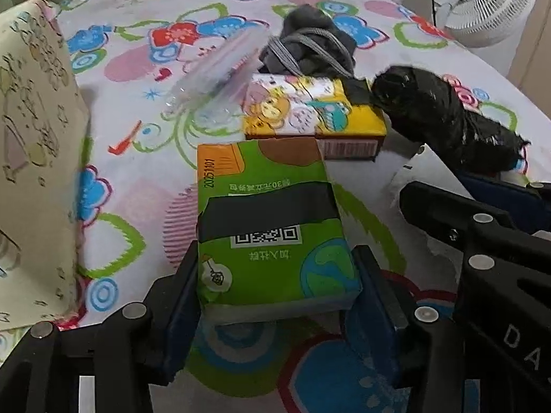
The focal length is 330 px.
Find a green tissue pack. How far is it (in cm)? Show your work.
Pixel: (272, 248)
Edges: (198, 236), (340, 222)
Apparent size = sqrt((340 - 198)^2 + (236 - 222)^2) = 143 px
Actual size: about 4.9 cm
Distance from the camera = focal length * actual size / apparent size = 330 * 4.9 / 143 = 11.3 cm
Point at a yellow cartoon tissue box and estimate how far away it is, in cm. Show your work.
Pixel: (281, 106)
Edges: (245, 97), (385, 132)
Apparent size = sqrt((385 - 245)^2 + (132 - 97)^2) = 144 px
Actual size: about 7.7 cm
Distance from the camera = focal length * actual size / apparent size = 330 * 7.7 / 144 = 17.6 cm
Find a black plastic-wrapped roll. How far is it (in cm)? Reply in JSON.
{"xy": [423, 106], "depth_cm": 14.0}
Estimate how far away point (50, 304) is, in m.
0.094
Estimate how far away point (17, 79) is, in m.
0.100
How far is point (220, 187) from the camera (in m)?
0.120
